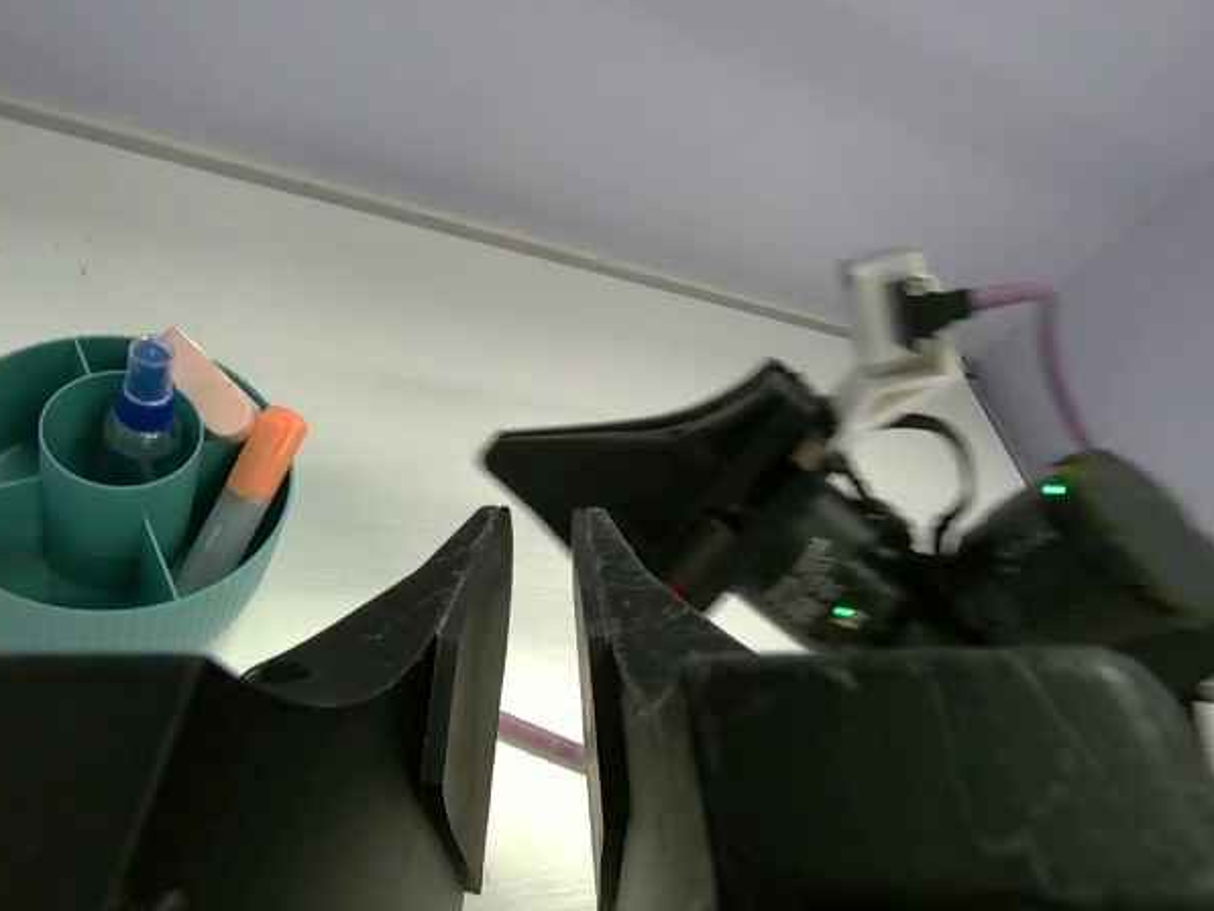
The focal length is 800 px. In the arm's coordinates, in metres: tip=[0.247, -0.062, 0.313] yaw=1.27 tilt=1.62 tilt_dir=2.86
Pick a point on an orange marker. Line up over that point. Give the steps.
Orange marker: pixel (276, 437)
Where the gripper would land: (279, 880)
Offset right in the image: about -0.055 m
Offset up in the image: about 0.158 m
Image right, in the arm's axes = (cos(yaw), sin(yaw)) = (cos(1.27), sin(1.27)) = (0.296, 0.955)
Image up, in the arm's axes = (-sin(yaw), cos(yaw)) = (-0.955, 0.296)
Move = offset right * image right + offset up * image up = -0.055 * (0.296, 0.955) + 0.158 * (-0.955, 0.296) = (-0.167, -0.006) m
Goal = tip + move = (0.247, -0.062) + (-0.167, -0.006) = (0.080, -0.068) m
Length of the move = sqrt((-0.167)^2 + (-0.006)^2) = 0.167 m
Lined up already (within 0.02 m)? 0.167 >= 0.02, so no
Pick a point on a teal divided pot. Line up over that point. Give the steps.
Teal divided pot: pixel (49, 559)
Where the gripper would land: (279, 880)
Offset right in the image: about -0.133 m
Offset up in the image: about 0.108 m
Image right, in the arm's axes = (cos(yaw), sin(yaw)) = (cos(1.27), sin(1.27)) = (0.296, 0.955)
Image up, in the arm's axes = (-sin(yaw), cos(yaw)) = (-0.955, 0.296)
Move = offset right * image right + offset up * image up = -0.133 * (0.296, 0.955) + 0.108 * (-0.955, 0.296) = (-0.143, -0.095) m
Goal = tip + move = (0.247, -0.062) + (-0.143, -0.095) = (0.104, -0.157) m
Length of the move = sqrt((-0.143)^2 + (-0.095)^2) = 0.172 m
Lined up already (within 0.02 m)? 0.172 >= 0.02, so no
